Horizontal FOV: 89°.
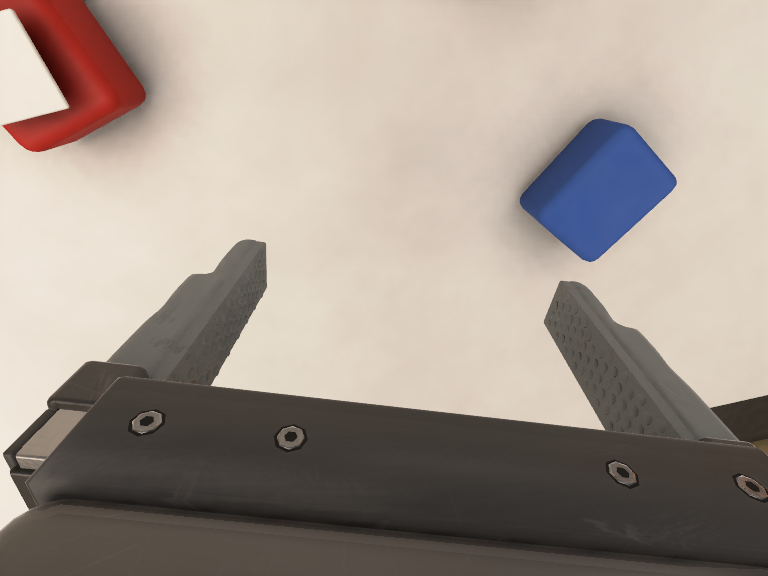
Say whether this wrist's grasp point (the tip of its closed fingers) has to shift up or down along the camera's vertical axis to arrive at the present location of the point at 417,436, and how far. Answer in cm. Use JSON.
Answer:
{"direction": "down", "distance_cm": 2.5}

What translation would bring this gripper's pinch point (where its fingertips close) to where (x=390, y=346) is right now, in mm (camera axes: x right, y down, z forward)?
(-6, 44, 129)

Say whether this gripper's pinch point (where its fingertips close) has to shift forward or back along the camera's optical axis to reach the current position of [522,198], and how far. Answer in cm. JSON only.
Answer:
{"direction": "forward", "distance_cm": 7.4}

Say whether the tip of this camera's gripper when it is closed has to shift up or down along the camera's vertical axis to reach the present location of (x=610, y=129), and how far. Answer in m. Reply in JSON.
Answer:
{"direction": "up", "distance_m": 0.076}

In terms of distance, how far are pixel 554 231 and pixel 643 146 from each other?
55 millimetres

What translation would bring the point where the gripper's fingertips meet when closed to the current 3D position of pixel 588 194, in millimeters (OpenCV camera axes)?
(93, -46, 47)

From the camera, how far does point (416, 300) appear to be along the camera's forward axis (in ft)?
0.87

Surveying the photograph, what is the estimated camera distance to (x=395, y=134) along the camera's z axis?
209mm

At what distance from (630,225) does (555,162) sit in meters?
0.05

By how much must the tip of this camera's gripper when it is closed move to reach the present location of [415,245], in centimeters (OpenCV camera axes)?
(0.9, -2.5, 9.1)

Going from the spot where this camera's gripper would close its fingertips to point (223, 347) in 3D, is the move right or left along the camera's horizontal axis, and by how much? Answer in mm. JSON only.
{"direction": "left", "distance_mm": 57}

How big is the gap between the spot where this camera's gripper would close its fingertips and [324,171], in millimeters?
99

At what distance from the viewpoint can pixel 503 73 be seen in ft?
0.65

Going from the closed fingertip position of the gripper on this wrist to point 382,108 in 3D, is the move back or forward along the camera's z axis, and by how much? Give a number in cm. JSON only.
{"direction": "forward", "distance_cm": 5.0}

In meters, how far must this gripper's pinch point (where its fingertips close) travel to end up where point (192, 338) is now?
0.08

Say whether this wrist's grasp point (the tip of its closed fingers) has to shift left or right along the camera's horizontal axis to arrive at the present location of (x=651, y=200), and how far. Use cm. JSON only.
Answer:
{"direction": "right", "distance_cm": 12.9}

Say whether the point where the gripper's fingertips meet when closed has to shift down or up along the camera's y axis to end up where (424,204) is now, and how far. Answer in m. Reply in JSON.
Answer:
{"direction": "up", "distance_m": 0.047}

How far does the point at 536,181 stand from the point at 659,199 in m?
0.06

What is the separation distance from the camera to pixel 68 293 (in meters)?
0.24

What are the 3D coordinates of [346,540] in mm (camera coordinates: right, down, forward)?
(-4, 30, 46)
